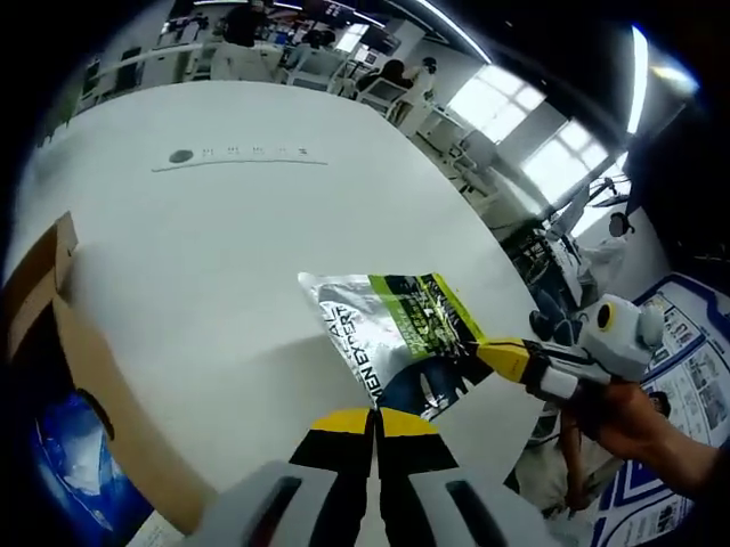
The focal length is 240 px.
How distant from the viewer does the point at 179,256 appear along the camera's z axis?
17.2 cm

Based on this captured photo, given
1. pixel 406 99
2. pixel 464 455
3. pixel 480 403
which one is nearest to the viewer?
pixel 464 455

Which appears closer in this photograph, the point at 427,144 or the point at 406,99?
the point at 406,99

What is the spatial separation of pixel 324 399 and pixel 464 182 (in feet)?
9.10

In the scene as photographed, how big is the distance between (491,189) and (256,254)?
2638mm

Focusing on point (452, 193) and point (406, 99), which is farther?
point (406, 99)

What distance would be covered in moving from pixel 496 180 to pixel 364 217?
191.5cm

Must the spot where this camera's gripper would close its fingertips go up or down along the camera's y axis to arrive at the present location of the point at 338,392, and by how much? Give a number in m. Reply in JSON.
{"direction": "down", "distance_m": 0.033}

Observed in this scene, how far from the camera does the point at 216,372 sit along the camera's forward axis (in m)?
0.15

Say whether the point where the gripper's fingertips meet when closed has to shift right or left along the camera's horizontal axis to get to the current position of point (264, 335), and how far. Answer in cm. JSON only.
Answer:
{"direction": "left", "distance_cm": 9.2}

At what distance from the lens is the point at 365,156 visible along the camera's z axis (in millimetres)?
458

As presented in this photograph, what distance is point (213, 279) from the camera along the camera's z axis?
7.24 inches

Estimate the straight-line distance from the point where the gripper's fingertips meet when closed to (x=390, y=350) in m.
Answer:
0.03

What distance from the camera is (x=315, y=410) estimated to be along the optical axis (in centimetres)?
17.7

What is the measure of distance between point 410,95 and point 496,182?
1.74 metres

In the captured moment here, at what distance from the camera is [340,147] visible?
429mm

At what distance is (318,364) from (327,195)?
0.24m

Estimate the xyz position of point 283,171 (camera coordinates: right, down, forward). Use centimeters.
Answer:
(-13.7, -18.6, 30.5)

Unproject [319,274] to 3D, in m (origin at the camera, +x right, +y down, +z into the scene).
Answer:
(-0.059, -0.023, 0.248)

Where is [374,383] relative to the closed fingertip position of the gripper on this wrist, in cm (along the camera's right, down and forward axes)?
(0.2, 0.1, 1.2)

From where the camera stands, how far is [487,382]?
0.29m

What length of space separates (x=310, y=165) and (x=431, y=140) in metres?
4.10

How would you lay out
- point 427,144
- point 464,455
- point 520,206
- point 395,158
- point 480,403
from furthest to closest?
1. point 427,144
2. point 520,206
3. point 395,158
4. point 480,403
5. point 464,455

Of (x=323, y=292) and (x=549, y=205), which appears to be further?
(x=549, y=205)

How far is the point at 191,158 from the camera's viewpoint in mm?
228

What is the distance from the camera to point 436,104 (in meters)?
3.23

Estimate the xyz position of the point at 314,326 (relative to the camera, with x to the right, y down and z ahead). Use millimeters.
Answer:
(-56, 28, 215)
